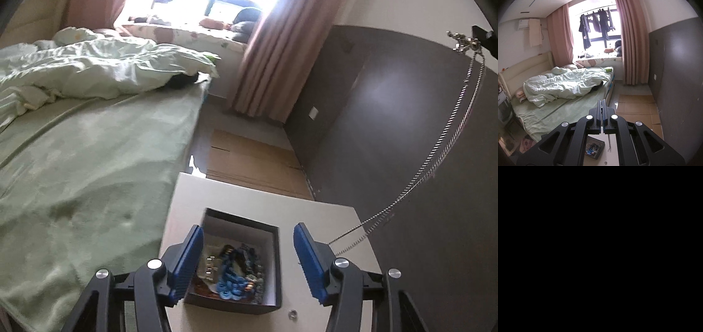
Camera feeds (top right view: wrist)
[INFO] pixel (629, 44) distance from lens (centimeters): 135.4
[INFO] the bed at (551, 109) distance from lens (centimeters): 66.8
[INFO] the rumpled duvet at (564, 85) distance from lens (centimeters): 92.0
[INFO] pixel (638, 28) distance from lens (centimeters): 115.8
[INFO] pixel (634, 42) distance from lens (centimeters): 132.2
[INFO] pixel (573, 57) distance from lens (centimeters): 188.6
